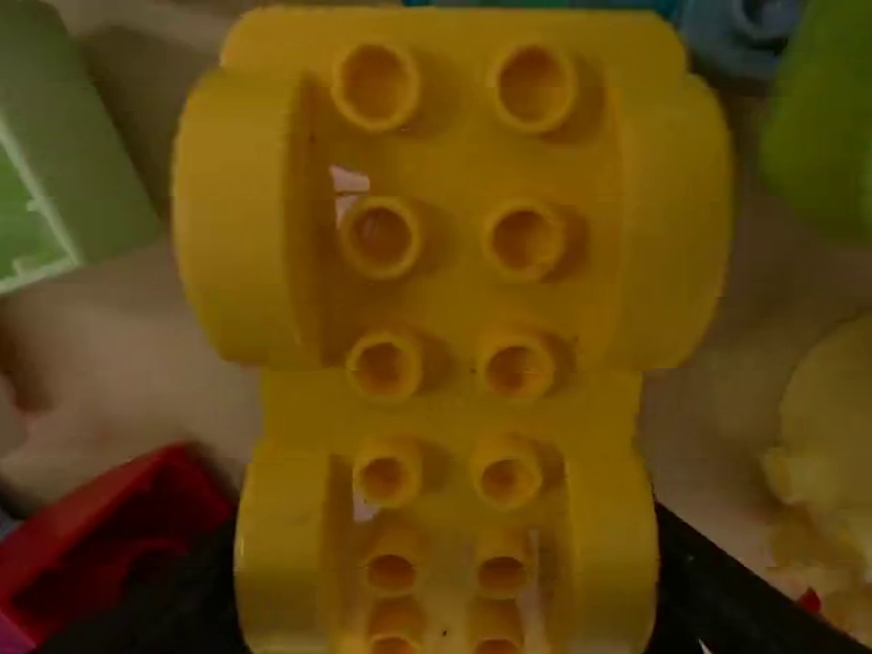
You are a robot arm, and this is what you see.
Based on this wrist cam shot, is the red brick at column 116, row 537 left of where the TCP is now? Yes
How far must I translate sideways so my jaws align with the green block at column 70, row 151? 4.7cm to the left
